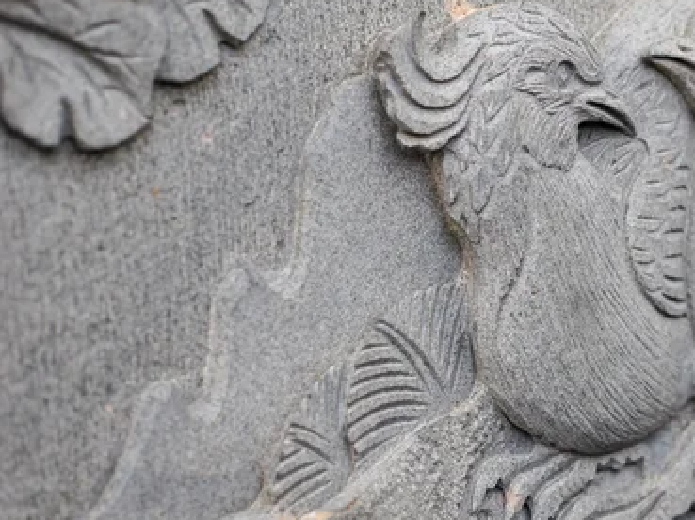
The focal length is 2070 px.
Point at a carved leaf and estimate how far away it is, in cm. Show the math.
Pixel: (375, 396)
Endpoints: (275, 502), (464, 308)
Size in the image = √((464 - 275)² + (502 - 308)²) = 271 px
Actual size ≈ 9.4 cm
Distance from the camera = focal length × actual size / size in the image = 2070 × 9.4 / 271 = 71.8 cm
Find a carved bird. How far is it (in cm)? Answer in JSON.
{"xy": [549, 272], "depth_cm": 74.2}
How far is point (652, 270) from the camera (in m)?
0.772
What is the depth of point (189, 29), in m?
0.679
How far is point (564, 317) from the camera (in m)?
0.746
